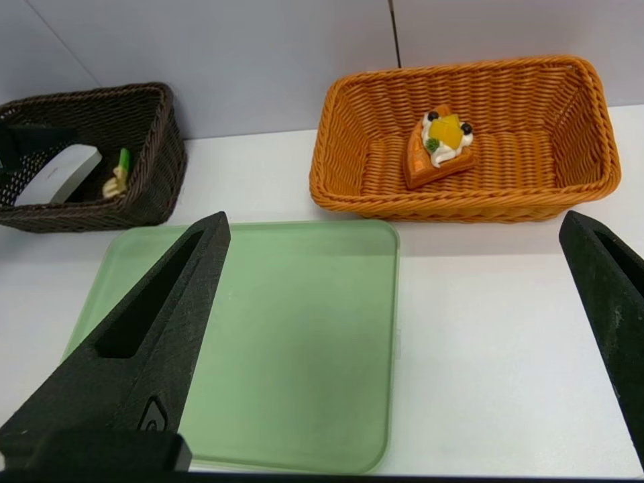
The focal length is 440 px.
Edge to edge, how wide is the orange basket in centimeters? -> 18.2 cm
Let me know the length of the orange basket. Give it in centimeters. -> 29.6 cm
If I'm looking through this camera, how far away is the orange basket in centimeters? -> 42.7 cm
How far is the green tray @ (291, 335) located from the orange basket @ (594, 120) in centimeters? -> 37.6 cm
